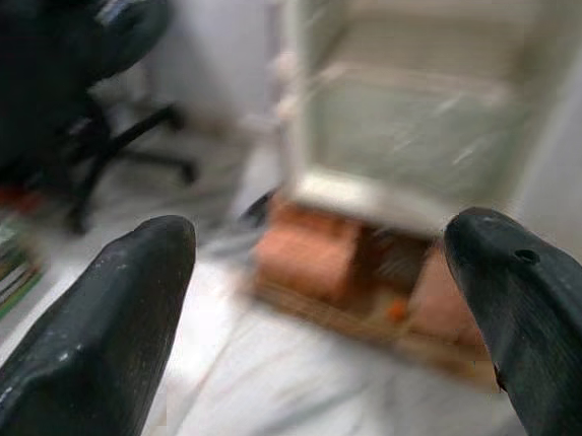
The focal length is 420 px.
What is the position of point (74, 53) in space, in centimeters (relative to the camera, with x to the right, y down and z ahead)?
(-42.4, -32.3, 81.0)

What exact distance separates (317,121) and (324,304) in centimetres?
38.9

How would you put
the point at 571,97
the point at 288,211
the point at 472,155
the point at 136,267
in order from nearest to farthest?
the point at 136,267, the point at 571,97, the point at 472,155, the point at 288,211

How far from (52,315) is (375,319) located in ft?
2.933

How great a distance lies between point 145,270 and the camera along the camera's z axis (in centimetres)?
7.1

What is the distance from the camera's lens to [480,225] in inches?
3.39

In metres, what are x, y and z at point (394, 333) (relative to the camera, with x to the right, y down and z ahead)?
(0.214, 0.240, 0.854)

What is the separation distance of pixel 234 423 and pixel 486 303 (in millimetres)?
795

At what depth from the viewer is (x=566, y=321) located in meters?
0.060

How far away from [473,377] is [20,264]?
1018 millimetres

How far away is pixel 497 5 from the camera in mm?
788

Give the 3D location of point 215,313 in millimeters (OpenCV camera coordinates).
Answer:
(-169, 216, 934)

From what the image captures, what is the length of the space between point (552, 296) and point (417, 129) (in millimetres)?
734

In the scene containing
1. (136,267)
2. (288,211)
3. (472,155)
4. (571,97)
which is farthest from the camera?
(288,211)

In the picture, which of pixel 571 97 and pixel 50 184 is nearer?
pixel 571 97

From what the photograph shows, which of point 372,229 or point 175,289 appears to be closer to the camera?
point 175,289

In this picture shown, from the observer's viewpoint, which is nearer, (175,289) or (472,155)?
(175,289)

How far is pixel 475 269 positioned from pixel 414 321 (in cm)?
77.0

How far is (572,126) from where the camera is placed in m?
0.424

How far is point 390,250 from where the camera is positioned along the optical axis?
1.014m

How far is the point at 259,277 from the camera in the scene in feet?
3.064

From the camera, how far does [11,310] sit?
97.2 centimetres

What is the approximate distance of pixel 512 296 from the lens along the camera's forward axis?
0.071 metres
